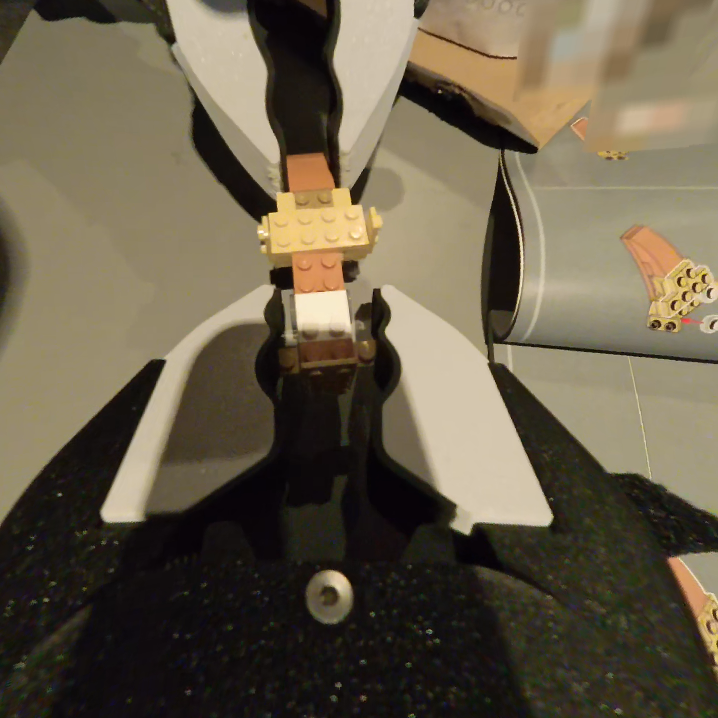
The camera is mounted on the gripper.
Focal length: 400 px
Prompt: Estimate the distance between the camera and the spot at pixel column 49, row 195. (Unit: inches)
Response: 6.9 in

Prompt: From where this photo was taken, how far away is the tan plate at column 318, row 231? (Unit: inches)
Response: 5.1 in

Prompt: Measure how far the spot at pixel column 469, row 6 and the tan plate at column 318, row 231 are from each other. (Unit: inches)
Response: 6.7 in

